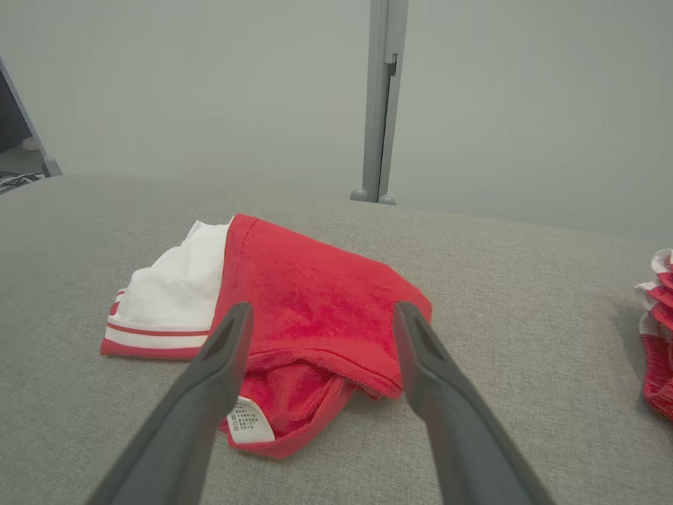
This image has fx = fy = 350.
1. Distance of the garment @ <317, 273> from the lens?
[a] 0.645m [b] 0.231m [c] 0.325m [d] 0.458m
b
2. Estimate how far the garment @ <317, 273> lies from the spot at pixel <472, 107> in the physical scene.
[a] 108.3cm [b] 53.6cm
b
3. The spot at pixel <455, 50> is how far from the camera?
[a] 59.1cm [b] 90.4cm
a
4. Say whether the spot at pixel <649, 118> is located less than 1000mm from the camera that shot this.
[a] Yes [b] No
a
